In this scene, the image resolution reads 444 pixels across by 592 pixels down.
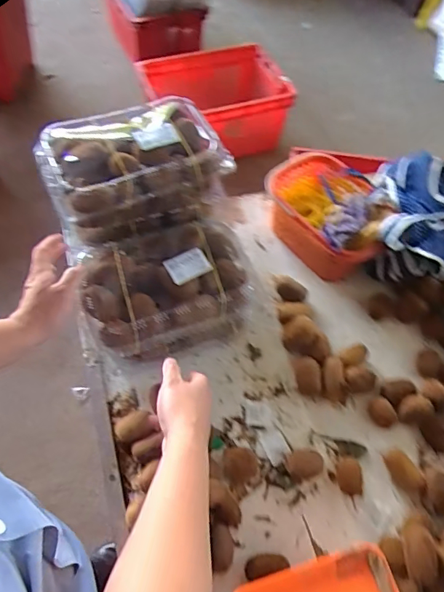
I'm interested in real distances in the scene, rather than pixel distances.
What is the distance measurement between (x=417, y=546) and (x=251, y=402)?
1.022ft

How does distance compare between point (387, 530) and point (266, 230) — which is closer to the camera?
point (387, 530)

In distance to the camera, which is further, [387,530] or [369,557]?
[387,530]

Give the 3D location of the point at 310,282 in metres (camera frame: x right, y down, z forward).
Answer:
(0.176, -0.027, 0.901)

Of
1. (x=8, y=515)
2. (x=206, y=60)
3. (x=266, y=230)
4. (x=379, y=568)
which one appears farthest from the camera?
(x=206, y=60)

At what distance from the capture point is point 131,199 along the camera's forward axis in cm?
69.5

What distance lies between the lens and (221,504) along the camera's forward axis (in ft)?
2.12

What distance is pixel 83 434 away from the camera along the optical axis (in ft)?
5.21

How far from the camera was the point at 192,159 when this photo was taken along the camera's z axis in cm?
71.1

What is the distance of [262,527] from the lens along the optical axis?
67.2 cm

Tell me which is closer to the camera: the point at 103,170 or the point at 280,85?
the point at 103,170

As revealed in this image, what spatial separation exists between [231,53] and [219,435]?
2.28 metres

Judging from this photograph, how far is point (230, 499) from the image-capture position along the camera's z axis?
659mm

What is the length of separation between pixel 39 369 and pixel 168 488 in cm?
137.4

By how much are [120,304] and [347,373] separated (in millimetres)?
390

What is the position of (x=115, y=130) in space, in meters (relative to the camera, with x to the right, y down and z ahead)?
(-0.171, -0.267, 0.734)

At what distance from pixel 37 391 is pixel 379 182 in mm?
1328

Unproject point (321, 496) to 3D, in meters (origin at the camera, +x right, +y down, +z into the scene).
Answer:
(0.154, 0.310, 0.703)

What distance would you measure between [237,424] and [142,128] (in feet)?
1.65

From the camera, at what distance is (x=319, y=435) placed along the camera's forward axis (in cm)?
74.5

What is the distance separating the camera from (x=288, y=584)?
1.740 ft

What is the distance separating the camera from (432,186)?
89.9cm

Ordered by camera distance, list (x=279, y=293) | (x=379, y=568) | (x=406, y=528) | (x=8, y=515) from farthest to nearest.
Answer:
(x=279, y=293)
(x=406, y=528)
(x=379, y=568)
(x=8, y=515)
